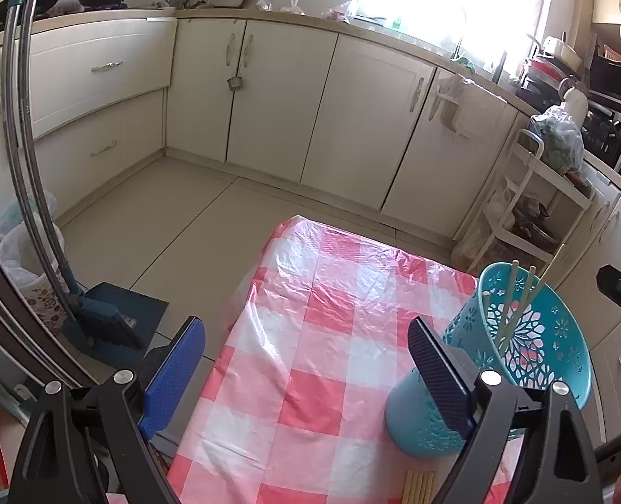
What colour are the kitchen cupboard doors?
The cupboard doors are an off-white cream colour.

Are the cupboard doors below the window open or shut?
They are shut.

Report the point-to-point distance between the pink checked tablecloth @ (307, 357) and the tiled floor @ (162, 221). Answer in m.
Approx. 0.899 m

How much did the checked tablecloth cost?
The photo can't tell me what the tablecloth cost.

